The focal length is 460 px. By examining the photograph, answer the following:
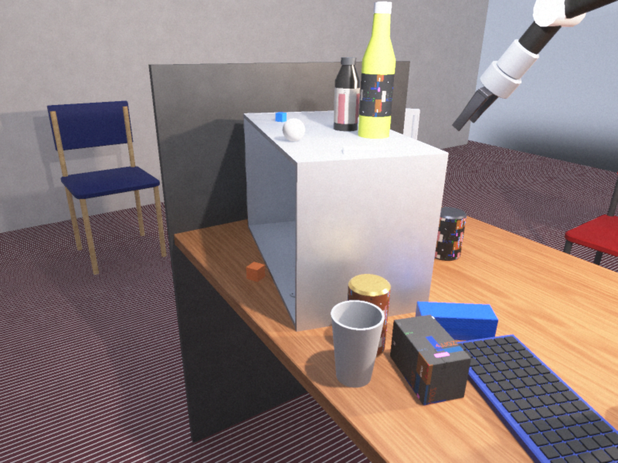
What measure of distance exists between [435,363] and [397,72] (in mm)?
1044

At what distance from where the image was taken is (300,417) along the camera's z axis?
157.4 centimetres

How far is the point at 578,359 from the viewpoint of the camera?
74.3 cm

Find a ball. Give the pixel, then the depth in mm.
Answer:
(293, 130), 802 mm

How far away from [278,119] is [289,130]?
0.228 metres

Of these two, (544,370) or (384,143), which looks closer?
(544,370)

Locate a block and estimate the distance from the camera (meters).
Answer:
(462,319), 0.768 meters

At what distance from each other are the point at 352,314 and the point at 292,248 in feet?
1.401

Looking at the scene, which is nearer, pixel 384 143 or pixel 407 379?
pixel 407 379

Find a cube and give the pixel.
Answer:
(256,272)

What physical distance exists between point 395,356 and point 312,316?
0.160 meters

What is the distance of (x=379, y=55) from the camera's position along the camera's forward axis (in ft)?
2.638

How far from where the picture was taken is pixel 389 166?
73.2 centimetres

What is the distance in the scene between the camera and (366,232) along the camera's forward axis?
76.6 centimetres

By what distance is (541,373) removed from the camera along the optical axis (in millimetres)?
685

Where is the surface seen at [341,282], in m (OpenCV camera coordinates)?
(0.057, 0.089, 0.790)

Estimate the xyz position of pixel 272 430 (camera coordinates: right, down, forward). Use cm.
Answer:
(-12.2, 65.9, 151.9)

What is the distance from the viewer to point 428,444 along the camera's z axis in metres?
0.582

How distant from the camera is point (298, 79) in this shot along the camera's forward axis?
123.8cm

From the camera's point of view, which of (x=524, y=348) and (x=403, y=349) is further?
(x=524, y=348)

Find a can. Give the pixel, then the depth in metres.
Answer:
(450, 234), 1.039 metres
